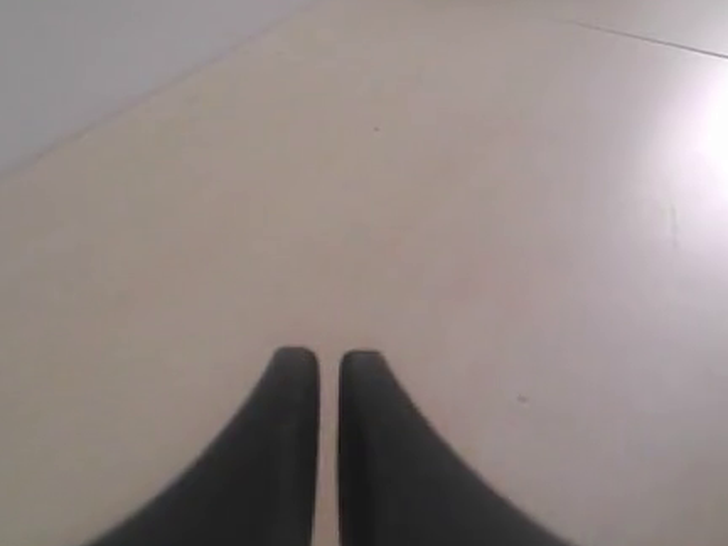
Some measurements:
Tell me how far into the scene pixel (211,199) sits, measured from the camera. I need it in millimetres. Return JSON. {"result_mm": 517}
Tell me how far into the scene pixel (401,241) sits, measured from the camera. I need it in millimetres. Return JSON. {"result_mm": 491}
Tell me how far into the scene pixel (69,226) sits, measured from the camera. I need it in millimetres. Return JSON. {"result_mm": 488}
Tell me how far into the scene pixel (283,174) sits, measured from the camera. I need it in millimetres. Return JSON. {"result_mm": 544}
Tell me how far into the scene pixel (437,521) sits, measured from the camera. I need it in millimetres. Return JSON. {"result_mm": 74}
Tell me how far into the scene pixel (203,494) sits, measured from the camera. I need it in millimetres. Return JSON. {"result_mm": 77}
